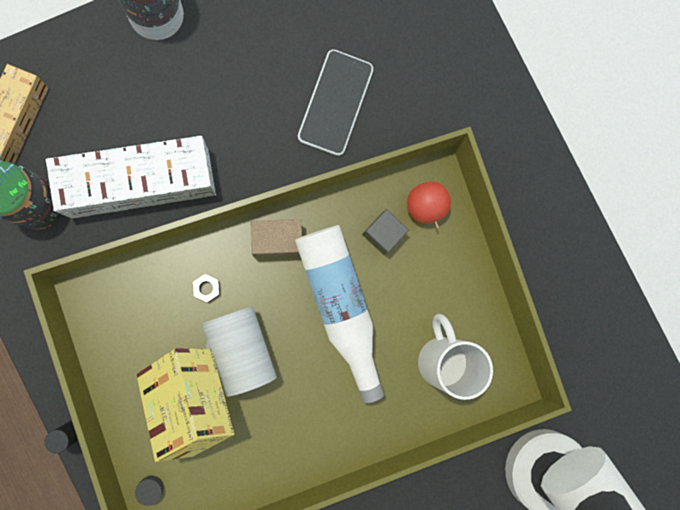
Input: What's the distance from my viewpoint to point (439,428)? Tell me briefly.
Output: 882 mm, roughly.
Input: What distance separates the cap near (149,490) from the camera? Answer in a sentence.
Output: The camera is 817 mm from the cap near (149,490).
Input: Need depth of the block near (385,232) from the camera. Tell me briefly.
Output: 851 mm from the camera.
